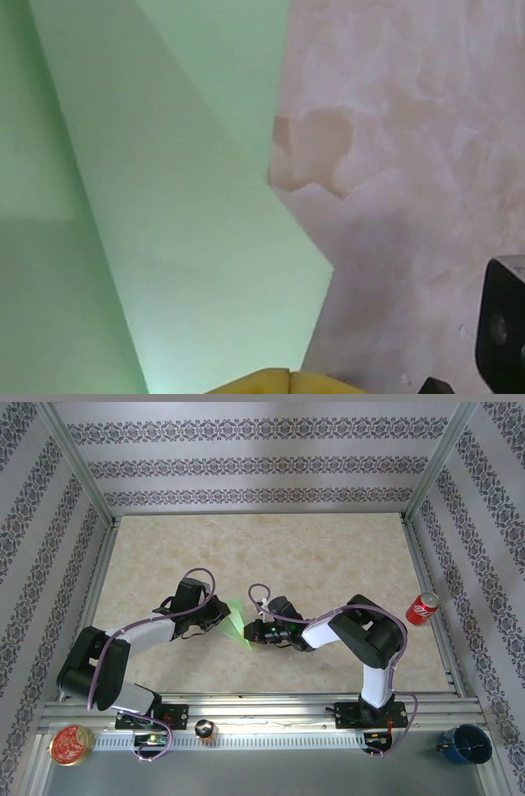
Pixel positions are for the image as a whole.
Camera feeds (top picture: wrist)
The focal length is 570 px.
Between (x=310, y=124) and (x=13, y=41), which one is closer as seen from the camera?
(x=13, y=41)

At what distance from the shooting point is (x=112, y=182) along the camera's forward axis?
128 mm

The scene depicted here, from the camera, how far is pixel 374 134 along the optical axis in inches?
7.61

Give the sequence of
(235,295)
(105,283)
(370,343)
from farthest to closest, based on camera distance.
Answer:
(370,343), (235,295), (105,283)

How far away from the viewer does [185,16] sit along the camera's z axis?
0.132m

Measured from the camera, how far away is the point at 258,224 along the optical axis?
162mm

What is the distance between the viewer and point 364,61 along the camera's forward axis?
0.593 ft

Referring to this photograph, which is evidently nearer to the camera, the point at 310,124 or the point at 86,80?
the point at 86,80

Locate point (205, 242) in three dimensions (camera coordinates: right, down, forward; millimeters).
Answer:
(-15, 12, 150)

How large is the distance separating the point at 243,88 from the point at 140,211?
0.138ft

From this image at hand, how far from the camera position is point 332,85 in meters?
0.173

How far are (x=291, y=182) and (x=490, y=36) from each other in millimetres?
128

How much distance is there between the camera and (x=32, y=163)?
11.5cm

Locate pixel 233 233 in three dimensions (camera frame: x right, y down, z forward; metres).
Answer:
(-0.008, 0.010, 0.156)

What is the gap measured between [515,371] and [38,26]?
150mm

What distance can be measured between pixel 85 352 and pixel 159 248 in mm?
29

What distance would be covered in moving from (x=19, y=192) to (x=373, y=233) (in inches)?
5.00

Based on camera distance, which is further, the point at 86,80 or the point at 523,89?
the point at 523,89

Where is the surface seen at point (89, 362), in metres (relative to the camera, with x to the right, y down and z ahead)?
(-0.040, 0.039, 0.135)

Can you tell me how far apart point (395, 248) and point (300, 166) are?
0.228 ft

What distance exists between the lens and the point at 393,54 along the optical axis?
7.52 inches

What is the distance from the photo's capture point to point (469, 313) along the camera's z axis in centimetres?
28.3

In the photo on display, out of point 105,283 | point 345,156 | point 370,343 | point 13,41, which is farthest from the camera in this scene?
point 370,343
